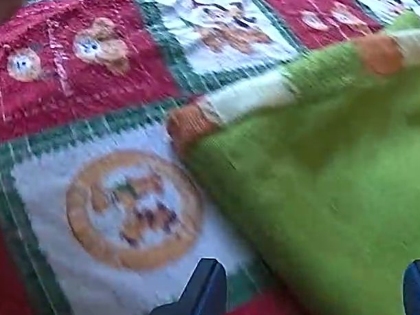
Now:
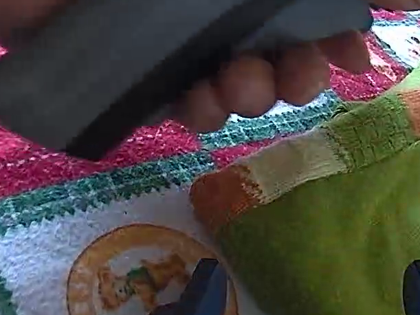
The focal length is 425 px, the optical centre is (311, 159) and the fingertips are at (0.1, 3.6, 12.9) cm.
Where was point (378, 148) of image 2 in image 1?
[328, 85]
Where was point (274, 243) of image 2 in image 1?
[234, 162]
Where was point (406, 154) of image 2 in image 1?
[360, 92]
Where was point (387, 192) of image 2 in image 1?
[341, 125]
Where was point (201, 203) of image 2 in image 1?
[174, 133]
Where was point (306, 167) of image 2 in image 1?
[262, 101]
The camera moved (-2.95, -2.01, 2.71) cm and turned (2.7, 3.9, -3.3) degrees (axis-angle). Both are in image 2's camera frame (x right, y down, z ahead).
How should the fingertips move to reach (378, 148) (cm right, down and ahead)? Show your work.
In image 1: (328, 85)
Lens distortion: small
Corrected for the turn = (328, 85) rotated by (-2.7, -3.9, 3.3) degrees = (303, 106)
Shift in x = 303 - 378 = -75 px
Pixels from centre = 303 - 311 = -8 px
Depth = (focal length * move right - pixels from centre * move ahead) / shift = (425 * (-2.95) - (-8) * 2.71) / (-75) = (-1253.75 - (-21.68)) / (-75) = -1232.07 / (-75) = 16.4 cm
Right of the camera = (x - centre x) * depth / focal length = (378 - 311) * 16.4 / 425 = 2.6 cm
Down from the camera = (y - centre y) * depth / focal length = (148 - 159) * 16.4 / 425 = -0.4 cm
Offset = (right, down, depth) - fingertips = (2.6, -0.4, 16.4) - (0.1, 3.6, 12.9) = (2.5, -4.0, 3.5) cm
Would the fingertips close on that exact spot? no
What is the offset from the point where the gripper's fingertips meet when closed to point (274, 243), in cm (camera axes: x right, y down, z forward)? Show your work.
In image 1: (234, 162)
Lens distortion: small
Corrected for the turn = (234, 162) rotated by (-2.7, -3.9, 3.3) degrees = (203, 177)
Shift in x = 203 - 274 = -71 px
Pixels from centre = 203 - 311 = -108 px
Depth = (focal length * move right - pixels from centre * move ahead) / shift = (425 * (-2.95) - (-108) * 2.71) / (-71) = (-1253.75 - (-292.68)) / (-71) = -961.07 / (-71) = 13.5 cm
Right of the camera = (x - centre x) * depth / focal length = (274 - 311) * 13.5 / 425 = -1.2 cm
Down from the camera = (y - centre y) * depth / focal length = (243 - 159) * 13.5 / 425 = 2.7 cm
Offset = (right, down, depth) - fingertips = (-1.2, 2.7, 13.5) - (0.1, 3.6, 12.9) = (-1.3, -0.9, 0.6) cm
Would the fingertips close on that exact spot? maybe
